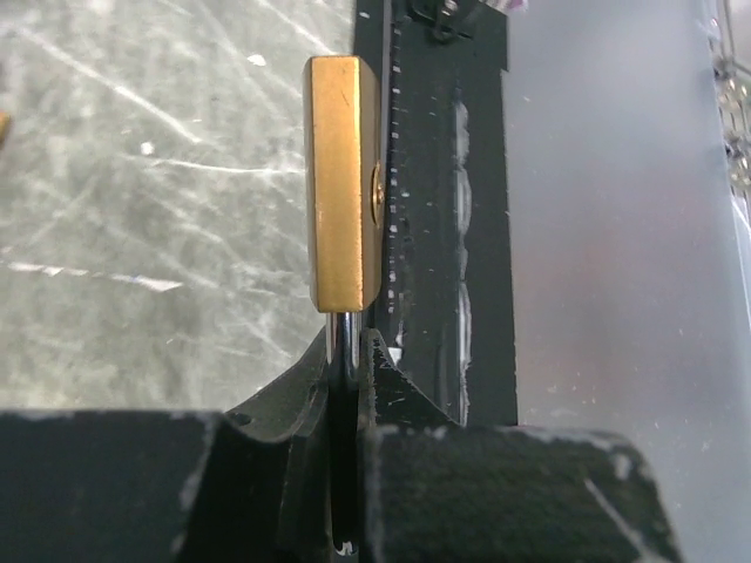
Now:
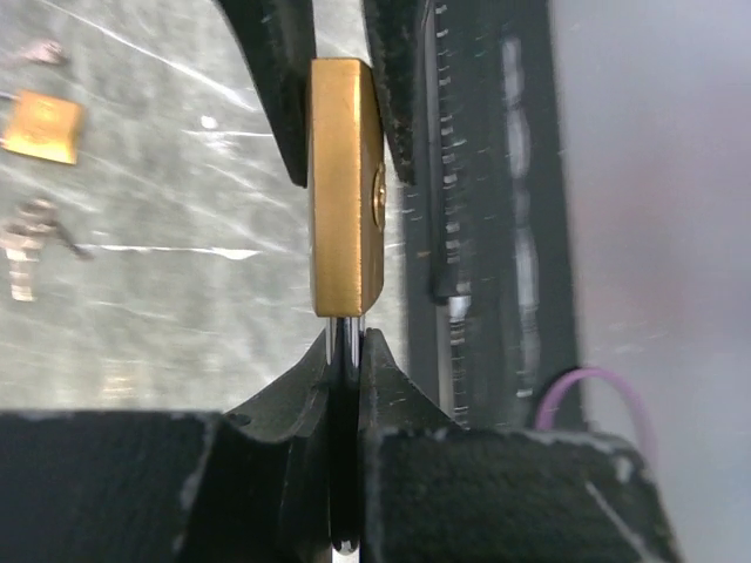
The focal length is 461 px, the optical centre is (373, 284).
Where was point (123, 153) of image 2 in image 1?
[47, 169]
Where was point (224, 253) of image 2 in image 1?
[147, 283]
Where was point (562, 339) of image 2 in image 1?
[498, 398]
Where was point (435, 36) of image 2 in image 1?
[391, 91]
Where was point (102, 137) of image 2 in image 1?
[25, 151]
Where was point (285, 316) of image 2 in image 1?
[206, 354]
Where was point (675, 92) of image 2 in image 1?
[614, 168]
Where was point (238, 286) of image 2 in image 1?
[158, 319]
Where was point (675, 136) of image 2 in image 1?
[613, 208]
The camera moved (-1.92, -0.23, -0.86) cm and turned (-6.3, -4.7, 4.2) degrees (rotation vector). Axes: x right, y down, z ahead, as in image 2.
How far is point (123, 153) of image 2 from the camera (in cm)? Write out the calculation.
Match in image 1: (47, 169)
Lens distortion: small
Without the rotation = (47, 169) rotated by (6.3, 4.7, -4.2) degrees = (83, 144)
Disparity in x = 83 - 123 = -40 px
Pixels from centre = 83 - 373 = -290 px
Depth = (focal length * move right - pixels from centre * move ahead) / disparity = (461 * (-1.92) - (-290) * (-0.86)) / (-40) = (-885.12 - 249.4) / (-40) = -1134.52 / (-40) = 28.4 cm
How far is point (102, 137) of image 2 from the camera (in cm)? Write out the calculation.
Match in image 1: (25, 151)
Lens distortion: small
Without the rotation = (25, 151) rotated by (6.3, 4.7, -4.2) degrees = (60, 128)
Disparity in x = 60 - 102 = -42 px
Pixels from centre = 60 - 373 = -313 px
Depth = (focal length * move right - pixels from centre * move ahead) / disparity = (461 * (-1.92) - (-313) * (-0.86)) / (-42) = (-885.12 - 269.18) / (-42) = -1154.3 / (-42) = 27.5 cm
